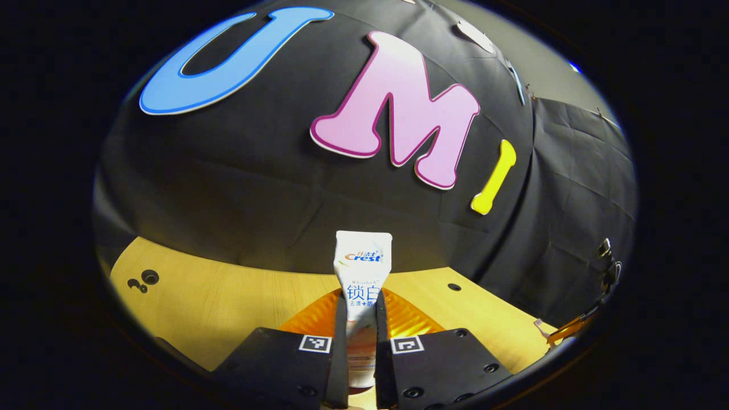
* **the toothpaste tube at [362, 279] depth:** 124 mm.
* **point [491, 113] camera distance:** 362 mm.
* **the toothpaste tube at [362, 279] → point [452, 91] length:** 433 mm.
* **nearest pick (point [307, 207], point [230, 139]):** Point [230, 139].
